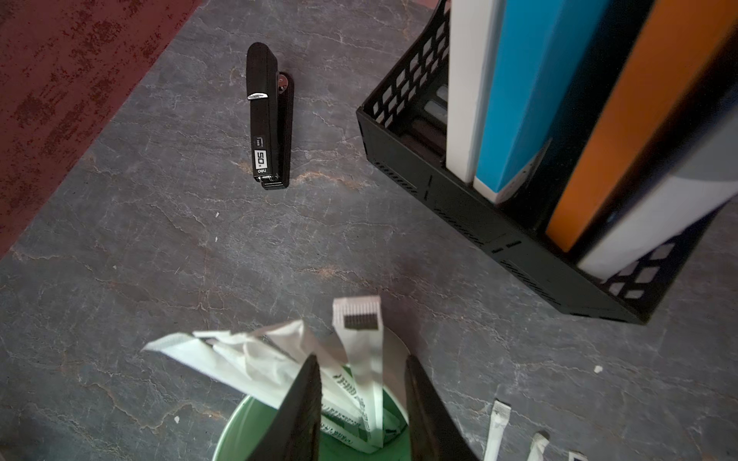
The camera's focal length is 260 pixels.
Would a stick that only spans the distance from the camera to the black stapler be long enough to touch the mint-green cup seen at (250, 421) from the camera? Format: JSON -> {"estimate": "yes"}
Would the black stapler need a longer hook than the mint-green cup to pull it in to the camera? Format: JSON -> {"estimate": "yes"}
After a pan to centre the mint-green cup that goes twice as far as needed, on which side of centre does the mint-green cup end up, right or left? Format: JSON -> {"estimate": "right"}
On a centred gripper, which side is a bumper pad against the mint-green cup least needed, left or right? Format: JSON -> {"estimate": "right"}
